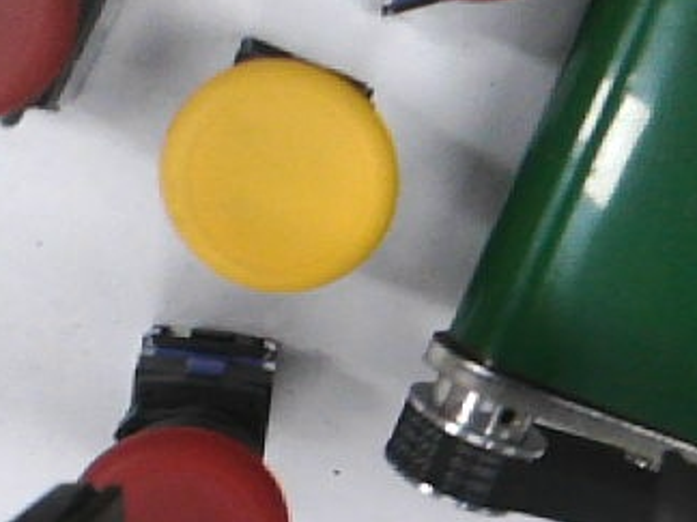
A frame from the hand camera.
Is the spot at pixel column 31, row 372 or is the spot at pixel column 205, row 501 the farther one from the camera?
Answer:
The spot at pixel column 31, row 372 is the more distant one.
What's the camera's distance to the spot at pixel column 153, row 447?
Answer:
That's 179 mm.
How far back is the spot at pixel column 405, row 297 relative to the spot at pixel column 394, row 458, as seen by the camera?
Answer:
Approximately 58 mm.
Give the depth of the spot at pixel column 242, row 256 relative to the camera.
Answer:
The spot at pixel column 242, row 256 sits about 171 mm away.
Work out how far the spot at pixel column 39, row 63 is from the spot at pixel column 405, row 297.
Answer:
I'd say 113 mm.
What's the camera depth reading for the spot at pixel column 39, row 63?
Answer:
Estimated at 164 mm.
